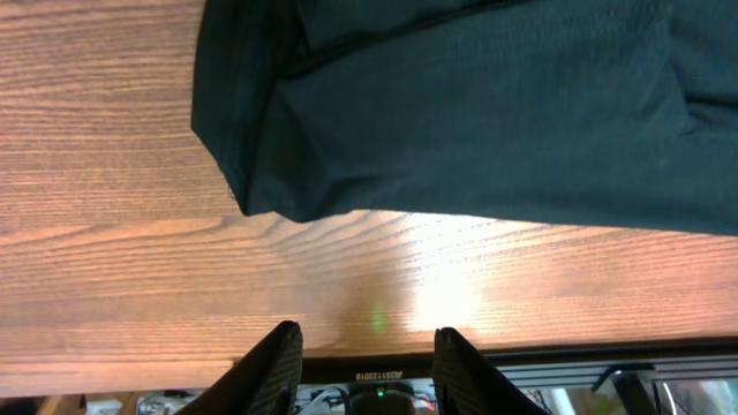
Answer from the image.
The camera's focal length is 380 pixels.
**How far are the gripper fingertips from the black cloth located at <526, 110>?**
~6.3 inches.

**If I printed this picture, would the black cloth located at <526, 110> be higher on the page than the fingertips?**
Yes.

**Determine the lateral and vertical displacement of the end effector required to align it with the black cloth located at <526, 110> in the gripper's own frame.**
Right 3.3 inches, up 1.2 inches.

